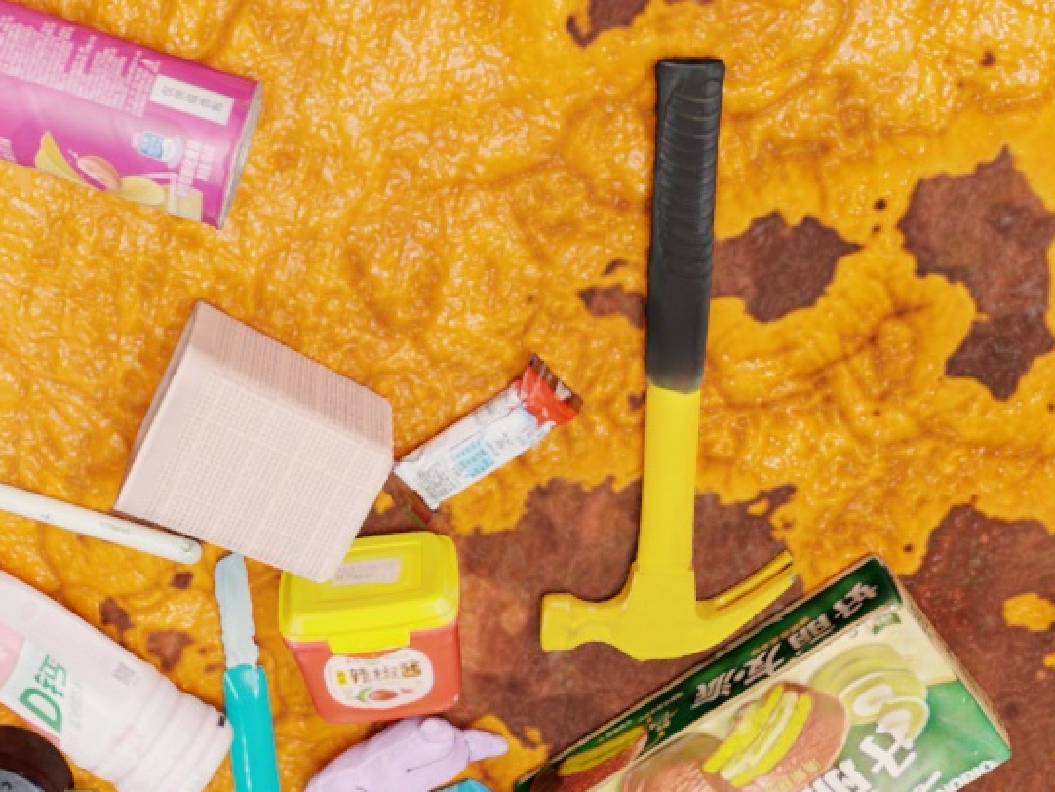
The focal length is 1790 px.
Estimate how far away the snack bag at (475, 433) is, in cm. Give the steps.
Edges: (409, 498), (561, 380)
Physical span ~ 9.6 cm
Apparent span = sqrt((561 - 409)**2 + (498 - 380)**2) = 192 px
Distance = focal length * physical span / apparent span = 1790 * 9.6 / 192 = 89.5 cm
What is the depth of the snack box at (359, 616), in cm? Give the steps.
Edges: (368, 536), (368, 722)
Physical span ~ 9.5 cm
Apparent span = 722 - 536 = 186 px
Distance = focal length * physical span / apparent span = 1790 * 9.5 / 186 = 91.4 cm
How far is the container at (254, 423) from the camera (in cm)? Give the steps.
Edges: (148, 409), (372, 506)
Physical span ~ 11.8 cm
Apparent span = sqrt((372 - 148)**2 + (506 - 409)**2) = 244 px
Distance = focal length * physical span / apparent span = 1790 * 11.8 / 244 = 86.6 cm
